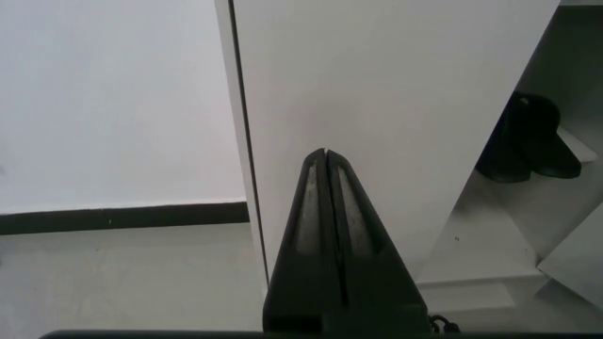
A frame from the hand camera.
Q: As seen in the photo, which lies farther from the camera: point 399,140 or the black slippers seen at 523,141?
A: The black slippers seen at 523,141
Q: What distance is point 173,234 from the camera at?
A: Roughly 76.9cm
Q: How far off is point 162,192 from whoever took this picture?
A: Roughly 71.8cm
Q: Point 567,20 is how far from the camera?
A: Roughly 48.9cm
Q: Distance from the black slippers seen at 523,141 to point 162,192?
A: Roughly 70.2cm
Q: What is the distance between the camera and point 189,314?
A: Roughly 63.2cm
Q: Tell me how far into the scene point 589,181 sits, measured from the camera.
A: Roughly 45.7cm
